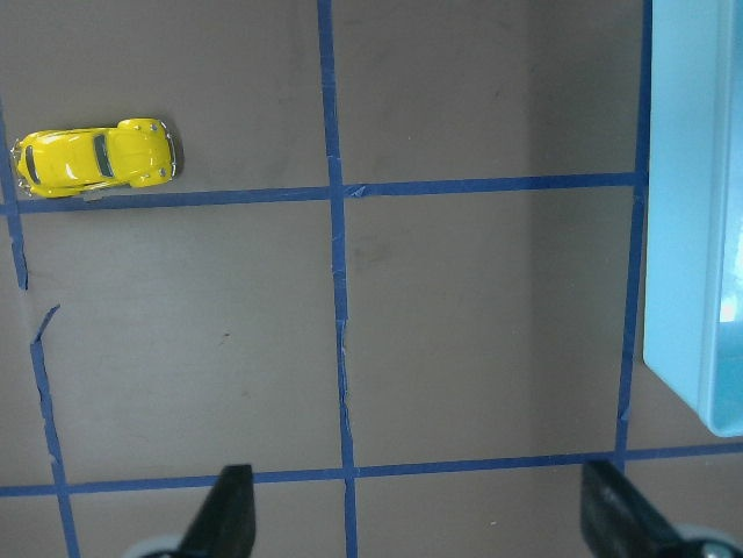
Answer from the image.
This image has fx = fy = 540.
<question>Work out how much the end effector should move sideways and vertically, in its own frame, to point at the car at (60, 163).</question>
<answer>Move the gripper 9.0 inches left and 4.5 inches up.</answer>
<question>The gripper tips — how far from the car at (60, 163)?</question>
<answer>Something like 13.4 inches.</answer>
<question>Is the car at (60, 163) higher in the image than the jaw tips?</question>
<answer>Yes.</answer>
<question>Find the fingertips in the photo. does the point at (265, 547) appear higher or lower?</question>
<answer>The point at (265, 547) is lower in the photo.</answer>
